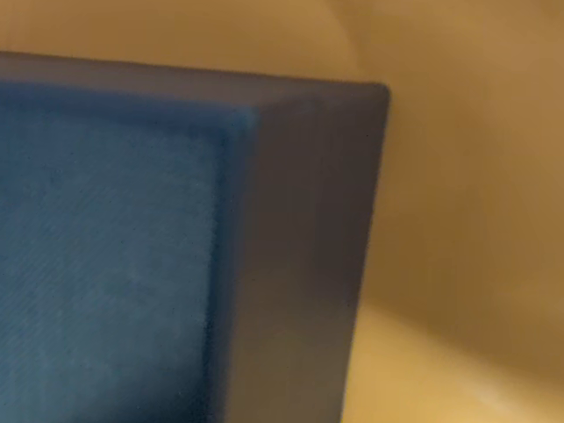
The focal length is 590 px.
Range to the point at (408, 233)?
Approximately 0.135 metres.
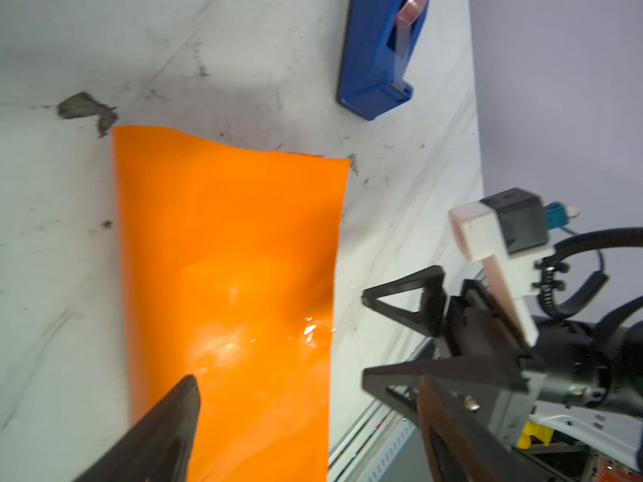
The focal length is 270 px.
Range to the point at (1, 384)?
Approximately 0.168 metres.
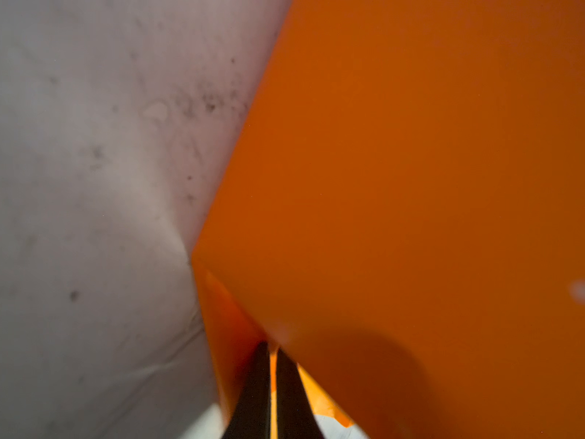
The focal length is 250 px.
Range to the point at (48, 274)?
Approximately 0.040 metres.
